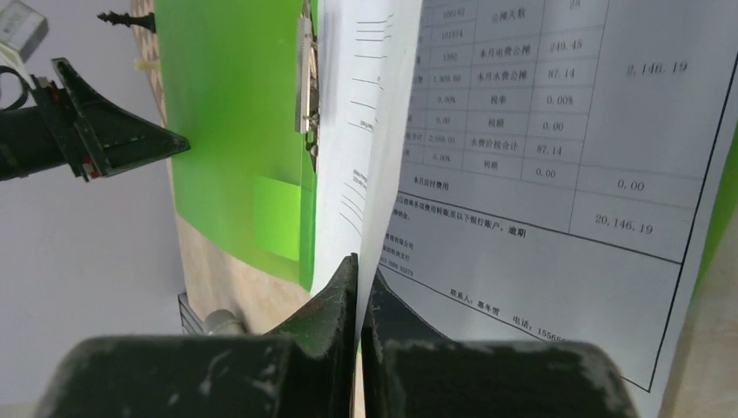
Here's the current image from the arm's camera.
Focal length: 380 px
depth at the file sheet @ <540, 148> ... 154 mm.
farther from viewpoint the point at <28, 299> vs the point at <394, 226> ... The point at <28, 299>.
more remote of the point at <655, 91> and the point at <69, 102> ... The point at <69, 102>.
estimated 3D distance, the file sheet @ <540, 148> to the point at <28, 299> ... 847 mm.
